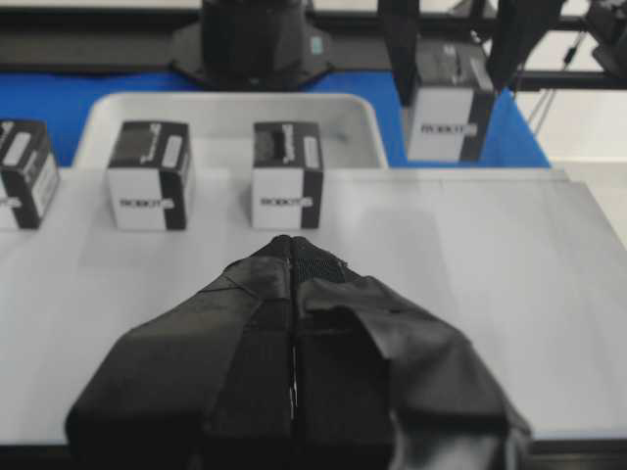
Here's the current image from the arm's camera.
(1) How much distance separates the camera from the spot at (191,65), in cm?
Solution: 75.8 centimetres
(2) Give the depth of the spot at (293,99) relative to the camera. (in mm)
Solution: 665 millimetres
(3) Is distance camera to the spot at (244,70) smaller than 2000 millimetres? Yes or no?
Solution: yes
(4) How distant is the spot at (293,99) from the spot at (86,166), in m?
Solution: 0.226 metres
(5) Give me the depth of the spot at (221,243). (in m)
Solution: 0.441 metres
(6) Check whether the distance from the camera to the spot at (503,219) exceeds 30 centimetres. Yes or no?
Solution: yes
